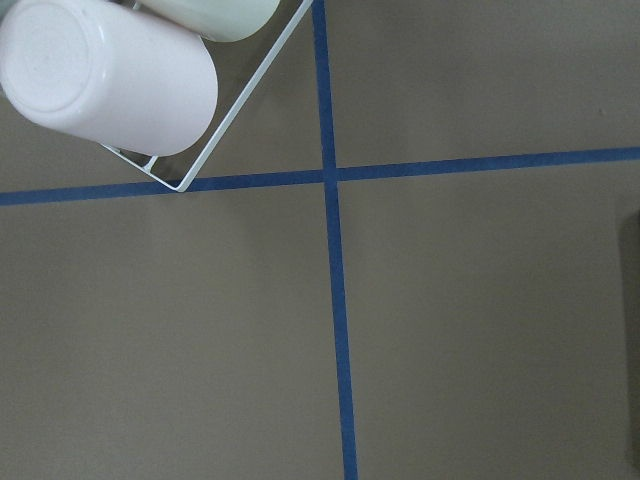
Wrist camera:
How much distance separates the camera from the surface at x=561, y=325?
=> 13.7in.
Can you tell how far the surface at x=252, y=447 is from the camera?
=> 13.7in.
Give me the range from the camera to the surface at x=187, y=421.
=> 13.7in.
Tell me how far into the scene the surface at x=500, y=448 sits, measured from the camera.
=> 13.6in.
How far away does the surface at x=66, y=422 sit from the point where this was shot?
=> 13.7in.
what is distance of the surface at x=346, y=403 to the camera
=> 13.7in.
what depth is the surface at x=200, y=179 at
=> 13.8in.
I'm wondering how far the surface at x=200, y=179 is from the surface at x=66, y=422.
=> 8.2in.
